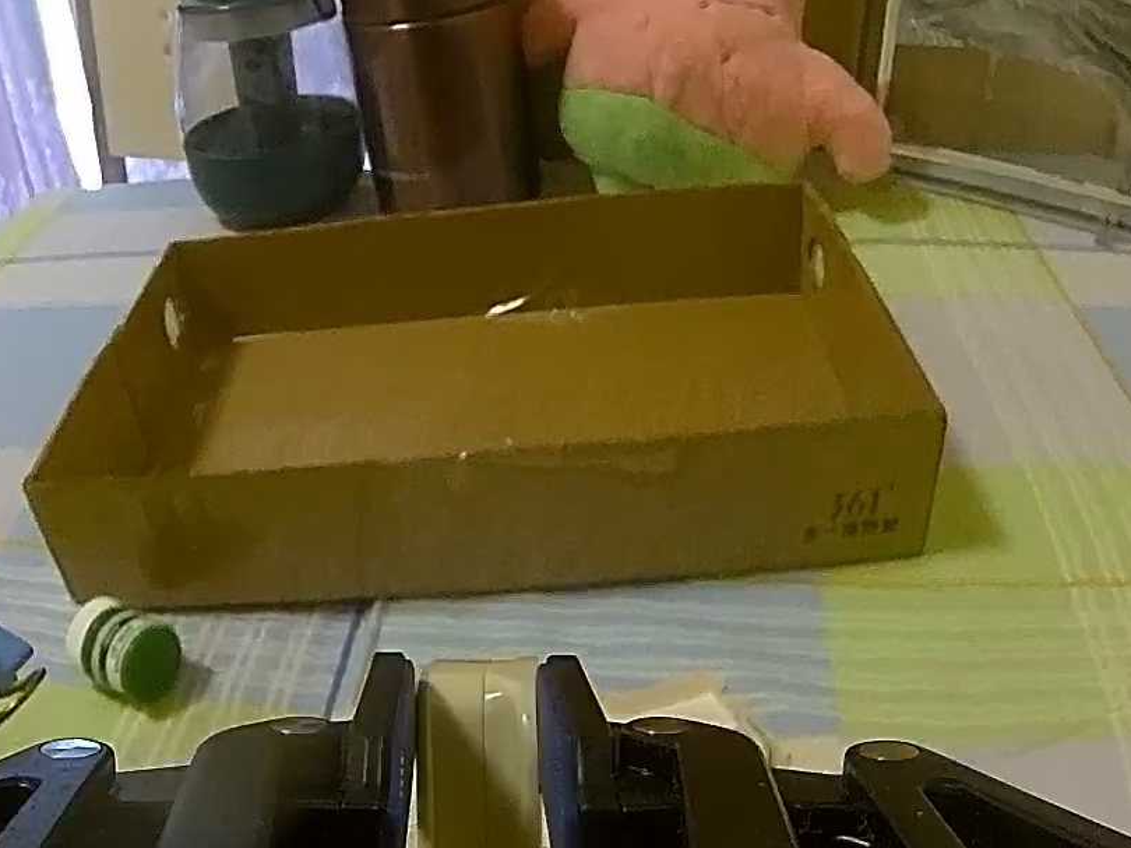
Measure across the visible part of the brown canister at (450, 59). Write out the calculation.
Actual span: about 10.3 cm
Edges: (354, 77), (519, 47)
Span in pixels = sqrt((519 - 354)^2 + (77 - 47)^2) = 168 px
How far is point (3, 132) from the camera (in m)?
1.67
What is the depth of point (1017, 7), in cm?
54.9
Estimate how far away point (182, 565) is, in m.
0.38
